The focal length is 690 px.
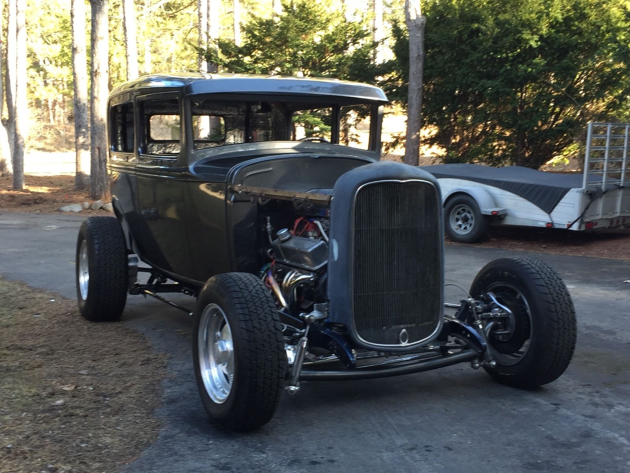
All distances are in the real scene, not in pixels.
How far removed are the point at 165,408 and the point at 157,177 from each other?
2.11 metres

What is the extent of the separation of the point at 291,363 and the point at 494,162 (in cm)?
1291

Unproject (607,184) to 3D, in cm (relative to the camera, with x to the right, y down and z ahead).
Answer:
(445, -79, 1045)

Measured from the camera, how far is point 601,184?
1039 centimetres

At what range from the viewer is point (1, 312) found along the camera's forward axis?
6.68 metres

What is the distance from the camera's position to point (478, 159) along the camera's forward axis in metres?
15.9

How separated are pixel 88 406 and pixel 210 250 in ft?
4.72

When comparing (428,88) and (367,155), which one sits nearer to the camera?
(367,155)

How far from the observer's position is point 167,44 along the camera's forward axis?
4288 cm

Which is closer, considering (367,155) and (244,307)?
(244,307)

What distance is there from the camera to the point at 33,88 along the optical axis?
43844 mm

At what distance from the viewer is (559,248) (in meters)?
10.7

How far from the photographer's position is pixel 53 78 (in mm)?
44719

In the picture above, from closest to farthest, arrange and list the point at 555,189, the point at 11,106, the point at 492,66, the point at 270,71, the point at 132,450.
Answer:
1. the point at 132,450
2. the point at 555,189
3. the point at 492,66
4. the point at 270,71
5. the point at 11,106

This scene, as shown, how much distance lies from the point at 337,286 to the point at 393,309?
38 centimetres

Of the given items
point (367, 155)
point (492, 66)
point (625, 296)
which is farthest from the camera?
point (492, 66)

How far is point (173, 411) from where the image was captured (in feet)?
13.8

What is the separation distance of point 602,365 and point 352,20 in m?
14.8

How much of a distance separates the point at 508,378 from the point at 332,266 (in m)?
1.50

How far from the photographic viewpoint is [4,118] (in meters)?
40.1

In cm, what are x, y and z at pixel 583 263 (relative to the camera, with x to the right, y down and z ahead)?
(365, 37, 934)

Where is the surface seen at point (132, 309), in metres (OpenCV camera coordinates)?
(-1.88, 0.75, 7.06)
